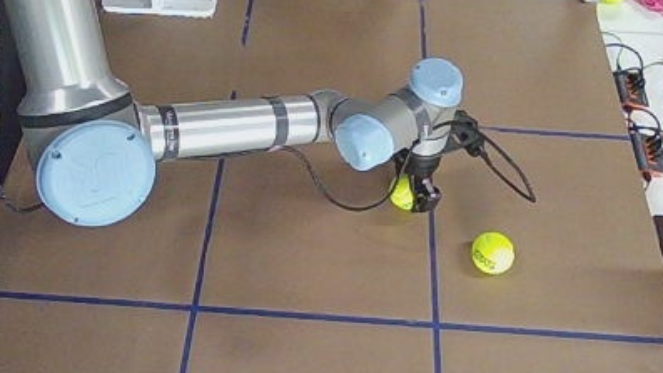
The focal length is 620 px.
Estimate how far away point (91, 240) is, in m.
1.093
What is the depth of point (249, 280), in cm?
105.4
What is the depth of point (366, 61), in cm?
134.2
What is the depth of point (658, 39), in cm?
151.4
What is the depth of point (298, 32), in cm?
139.2
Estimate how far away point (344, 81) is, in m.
1.308
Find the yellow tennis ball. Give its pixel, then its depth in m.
(493, 251), 1.018 m
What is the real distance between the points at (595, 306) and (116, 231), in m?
0.834
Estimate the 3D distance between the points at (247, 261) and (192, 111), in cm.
34.4
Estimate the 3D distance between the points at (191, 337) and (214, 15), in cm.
72.7
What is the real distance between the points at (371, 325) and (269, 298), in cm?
17.4
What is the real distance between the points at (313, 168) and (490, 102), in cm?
39.9
